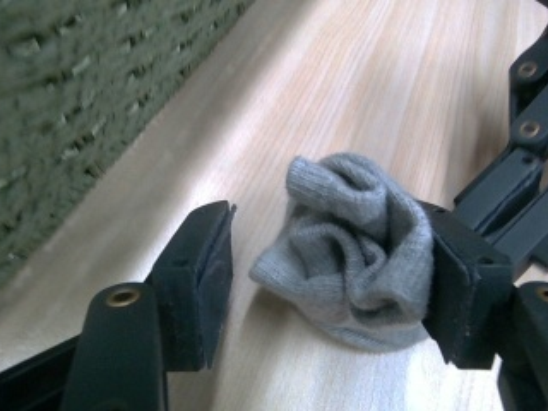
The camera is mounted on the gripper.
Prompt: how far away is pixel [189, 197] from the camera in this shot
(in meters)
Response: ~0.128 meters

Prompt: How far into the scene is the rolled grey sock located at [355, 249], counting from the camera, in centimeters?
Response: ~8.6 centimeters

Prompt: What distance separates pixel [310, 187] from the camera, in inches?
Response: ~3.4 inches

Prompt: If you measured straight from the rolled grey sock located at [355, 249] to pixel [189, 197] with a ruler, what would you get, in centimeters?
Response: ~6.5 centimeters

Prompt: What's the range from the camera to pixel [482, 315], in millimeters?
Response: ~66 millimeters

